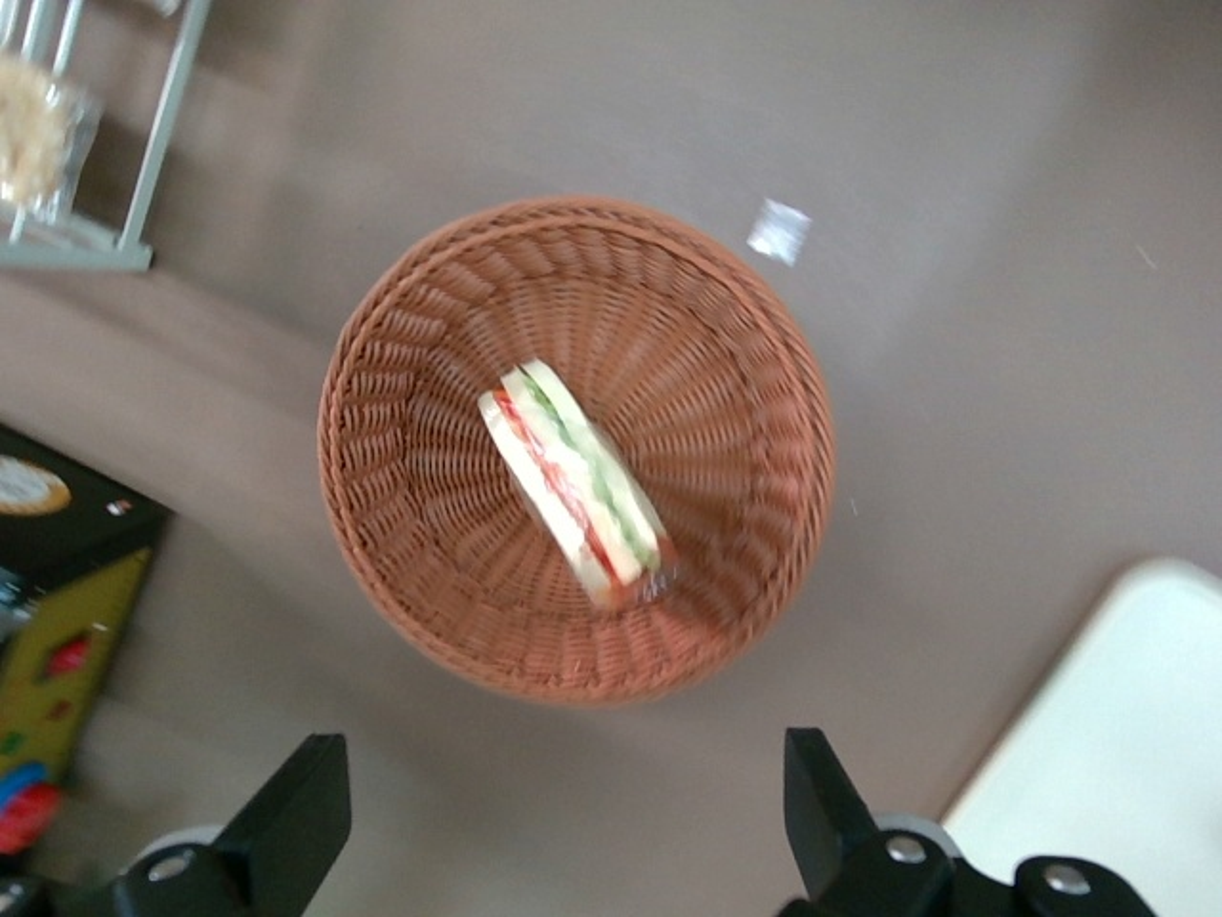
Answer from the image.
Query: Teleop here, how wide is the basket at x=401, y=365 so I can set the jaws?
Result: The real-world width of the basket at x=401, y=365 is close to 294 mm.
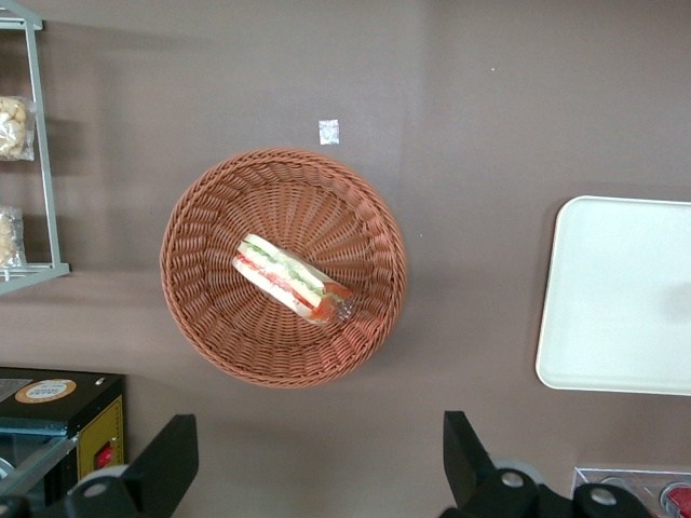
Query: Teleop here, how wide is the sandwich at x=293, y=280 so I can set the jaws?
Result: The real-world width of the sandwich at x=293, y=280 is close to 52 mm.
